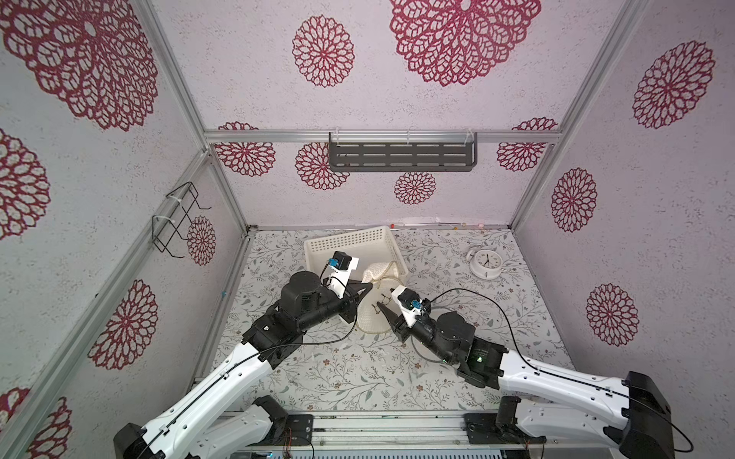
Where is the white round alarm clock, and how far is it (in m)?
(485, 264), 1.059 m
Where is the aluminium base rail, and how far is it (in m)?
(429, 430), 0.764 m
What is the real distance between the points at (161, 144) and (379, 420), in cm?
96.0
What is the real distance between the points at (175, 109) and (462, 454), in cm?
124.3
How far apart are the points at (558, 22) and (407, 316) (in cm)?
85.2
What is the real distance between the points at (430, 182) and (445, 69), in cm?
40.1
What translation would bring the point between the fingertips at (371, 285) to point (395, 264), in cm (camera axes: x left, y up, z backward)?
-6.2, 4.9, -5.1
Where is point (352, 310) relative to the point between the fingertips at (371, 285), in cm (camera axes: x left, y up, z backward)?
4.2, -4.0, 9.1
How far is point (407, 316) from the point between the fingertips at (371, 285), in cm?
12.5
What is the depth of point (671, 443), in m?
0.415
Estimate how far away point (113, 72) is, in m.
0.627
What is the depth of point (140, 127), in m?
0.705
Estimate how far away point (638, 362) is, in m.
0.713
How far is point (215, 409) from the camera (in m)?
0.434
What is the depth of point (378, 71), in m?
0.821
